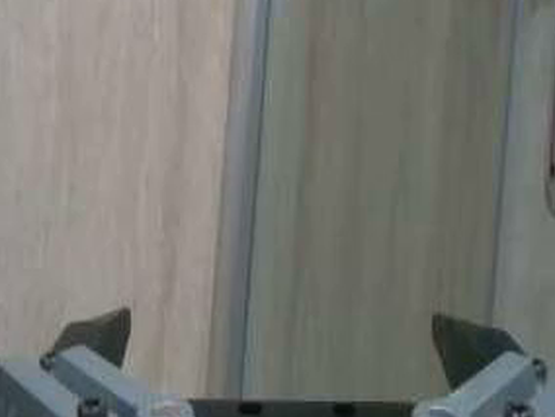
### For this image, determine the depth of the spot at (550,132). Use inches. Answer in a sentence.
The spot at (550,132) appears at a camera distance of 24.2 inches.

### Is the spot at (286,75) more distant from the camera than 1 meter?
no

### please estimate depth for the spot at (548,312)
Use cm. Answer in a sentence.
The distance between the lens and the spot at (548,312) is 63.7 centimeters.

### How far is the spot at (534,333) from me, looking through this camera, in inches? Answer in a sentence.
The z-distance from the camera to the spot at (534,333) is 25.3 inches.

